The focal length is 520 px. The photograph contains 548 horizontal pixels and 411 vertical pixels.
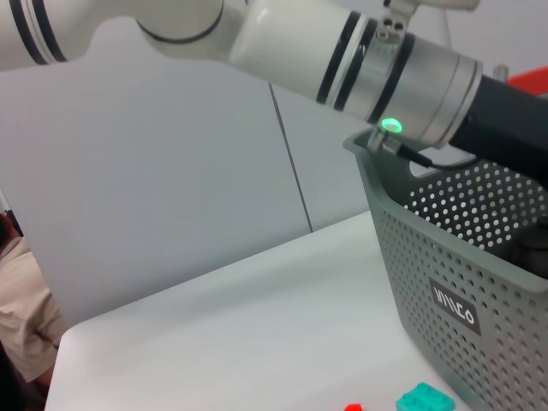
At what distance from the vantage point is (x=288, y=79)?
0.35 meters

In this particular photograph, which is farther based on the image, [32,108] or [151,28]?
[32,108]

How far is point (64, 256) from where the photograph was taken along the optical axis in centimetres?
72.5

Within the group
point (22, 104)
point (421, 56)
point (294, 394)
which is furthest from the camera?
point (22, 104)

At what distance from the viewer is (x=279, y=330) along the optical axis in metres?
0.56

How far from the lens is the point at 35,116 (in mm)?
665

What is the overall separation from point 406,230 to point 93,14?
0.855ft

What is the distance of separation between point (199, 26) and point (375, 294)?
1.159 ft

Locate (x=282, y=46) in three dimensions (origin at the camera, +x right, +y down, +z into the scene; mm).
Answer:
(2, -104, 333)

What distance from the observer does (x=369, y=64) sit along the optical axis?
0.33 meters

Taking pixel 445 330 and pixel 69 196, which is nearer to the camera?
pixel 445 330

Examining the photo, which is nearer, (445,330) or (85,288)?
(445,330)

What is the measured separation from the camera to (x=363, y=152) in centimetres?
41.2

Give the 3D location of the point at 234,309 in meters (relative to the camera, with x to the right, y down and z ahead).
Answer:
(-0.055, 0.123, 0.635)

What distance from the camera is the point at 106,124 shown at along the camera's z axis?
68.8 centimetres

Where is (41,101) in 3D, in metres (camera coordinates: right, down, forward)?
(-0.301, -0.136, 0.662)

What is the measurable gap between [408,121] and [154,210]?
1.550 ft

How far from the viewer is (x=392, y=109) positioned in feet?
1.13

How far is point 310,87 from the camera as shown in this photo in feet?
1.14

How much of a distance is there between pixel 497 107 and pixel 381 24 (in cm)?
9.1

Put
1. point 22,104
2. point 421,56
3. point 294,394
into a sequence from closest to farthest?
point 421,56 → point 294,394 → point 22,104

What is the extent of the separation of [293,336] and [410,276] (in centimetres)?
18.4

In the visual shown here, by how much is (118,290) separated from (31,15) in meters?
0.49
